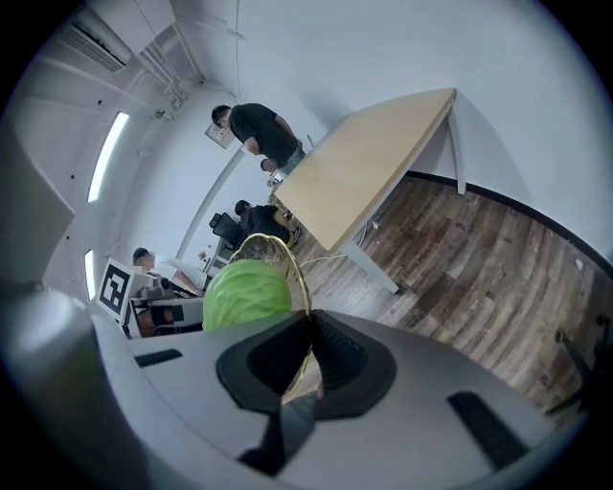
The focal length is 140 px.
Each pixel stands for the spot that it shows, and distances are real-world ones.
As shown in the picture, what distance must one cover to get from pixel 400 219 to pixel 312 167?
801 millimetres

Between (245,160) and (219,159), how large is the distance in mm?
533

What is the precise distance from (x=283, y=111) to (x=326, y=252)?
2.105 meters

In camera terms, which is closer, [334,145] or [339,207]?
[339,207]

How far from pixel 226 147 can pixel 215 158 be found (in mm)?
314

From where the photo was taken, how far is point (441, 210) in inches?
32.25

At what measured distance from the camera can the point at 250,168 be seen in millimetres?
2765

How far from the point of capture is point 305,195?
2.301 ft

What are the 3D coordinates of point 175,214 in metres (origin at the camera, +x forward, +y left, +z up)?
(2.525, 2.973, 0.626)

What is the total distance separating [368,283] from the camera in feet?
3.337

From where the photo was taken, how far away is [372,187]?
0.398m

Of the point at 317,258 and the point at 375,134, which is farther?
the point at 317,258

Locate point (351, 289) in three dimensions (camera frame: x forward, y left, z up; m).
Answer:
(1.093, -0.343, -0.372)

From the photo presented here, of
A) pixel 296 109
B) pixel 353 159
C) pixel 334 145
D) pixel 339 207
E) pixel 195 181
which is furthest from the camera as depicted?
pixel 195 181

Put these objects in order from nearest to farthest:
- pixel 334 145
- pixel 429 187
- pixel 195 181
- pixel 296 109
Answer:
pixel 334 145
pixel 429 187
pixel 296 109
pixel 195 181

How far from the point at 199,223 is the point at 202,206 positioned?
1.410ft

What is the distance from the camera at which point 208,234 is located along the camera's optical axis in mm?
3077

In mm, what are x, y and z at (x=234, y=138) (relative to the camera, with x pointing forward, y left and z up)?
(2320, 1487, 2086)

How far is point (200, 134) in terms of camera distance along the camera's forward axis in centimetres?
201.8

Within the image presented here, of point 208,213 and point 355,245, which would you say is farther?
point 208,213

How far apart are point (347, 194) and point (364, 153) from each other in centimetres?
23.2

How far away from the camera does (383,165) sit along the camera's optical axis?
0.406 metres

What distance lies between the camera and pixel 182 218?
2635 mm
